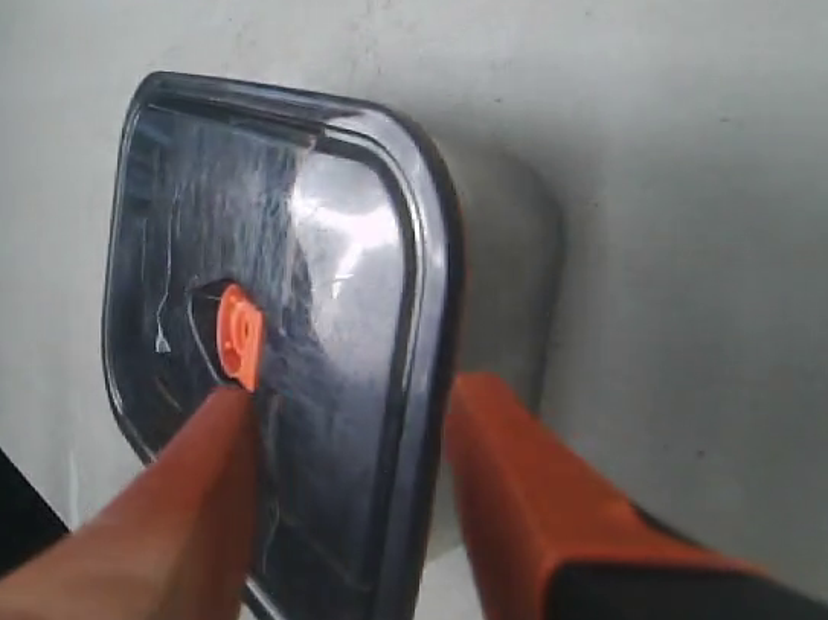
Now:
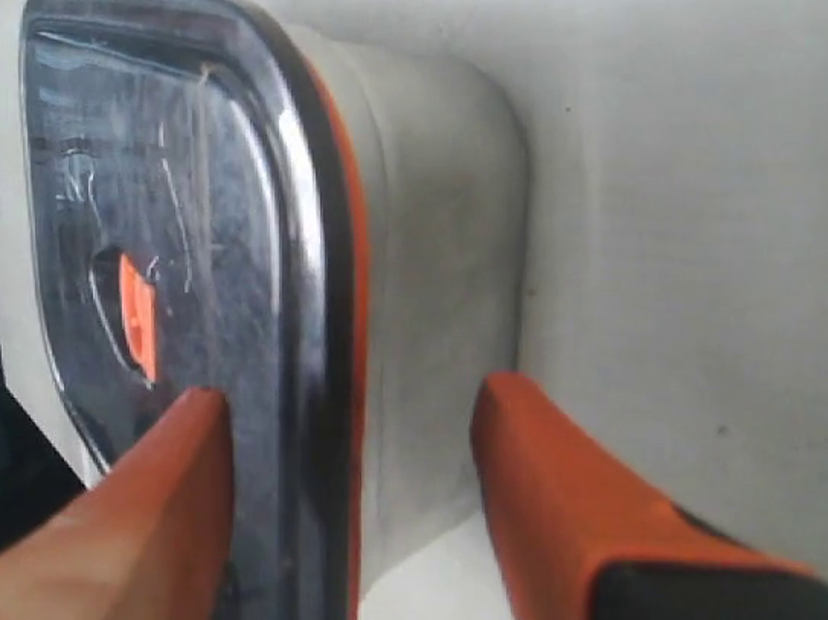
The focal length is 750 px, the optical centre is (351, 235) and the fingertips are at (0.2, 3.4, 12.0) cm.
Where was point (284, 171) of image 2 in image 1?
[419, 230]
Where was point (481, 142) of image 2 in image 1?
[531, 222]
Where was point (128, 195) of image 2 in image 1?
[251, 239]
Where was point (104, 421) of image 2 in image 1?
[173, 430]
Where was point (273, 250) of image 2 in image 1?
[398, 289]
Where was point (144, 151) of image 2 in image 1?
[277, 206]
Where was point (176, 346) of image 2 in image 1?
[285, 359]
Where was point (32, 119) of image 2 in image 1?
[132, 172]
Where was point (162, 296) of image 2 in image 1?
[275, 319]
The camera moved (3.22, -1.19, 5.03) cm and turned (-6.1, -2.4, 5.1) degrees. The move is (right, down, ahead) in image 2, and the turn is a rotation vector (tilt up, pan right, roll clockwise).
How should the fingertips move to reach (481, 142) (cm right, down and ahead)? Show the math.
Same point in image 1: (531, 222)
Lens distortion: small
Without the rotation = (531, 222) rotated by (6.1, 2.4, -5.1) degrees = (561, 123)
Disparity in x = 561 − 481 = 80 px
Pixels from centre = 561 − 351 = 210 px
Depth = (focal length × move right − pixels from centre × move ahead) ÷ disparity = (750 × 3.22 − 210 × 5.03) ÷ 80 = (2415 − 1056.3) ÷ 80 = 1358.7 ÷ 80 = 17.0 cm
Right of the camera = (x − centre x) × depth ÷ focal length = (481 − 351) × 17.0 ÷ 750 = 2.9 cm
Down from the camera = (y − centre y) × depth ÷ focal length = (142 − 235) × 17.0 ÷ 750 = -2.1 cm
From the fingertips = (right, down, depth) − fingertips = (2.9, -2.1, 17.0) − (0.2, 3.4, 12.0) = (2.7, -5.5, 5.0) cm
Between the fingers? no
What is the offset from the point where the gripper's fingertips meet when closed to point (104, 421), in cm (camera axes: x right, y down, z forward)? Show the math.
Same point in image 1: (173, 430)
Lens distortion: small
Without the rotation = (173, 430) rotated by (6.1, 2.4, -5.1) degrees = (223, 359)
Disparity in x = 223 − 104 = 119 px
Pixels from centre = 223 − 351 = -128 px
Depth = (focal length × move right − pixels from centre × move ahead) ÷ disparity = (750 × 3.22 − (-128) × 5.03) ÷ 119 = (2415 − (-643.84)) ÷ 119 = 3058.84 ÷ 119 = 25.7 cm
Right of the camera = (x − centre x) × depth ÷ focal length = (104 − 351) × 25.7 ÷ 750 = -8.5 cm
Down from the camera = (y − centre y) × depth ÷ focal length = (421 − 235) × 25.7 ÷ 750 = 6.4 cm
From the fingertips = (right, down, depth) − fingertips = (-8.5, 6.4, 25.7) − (0.2, 3.4, 12.0) = (-8.7, 3.0, 13.7) cm
Between the fingers? no
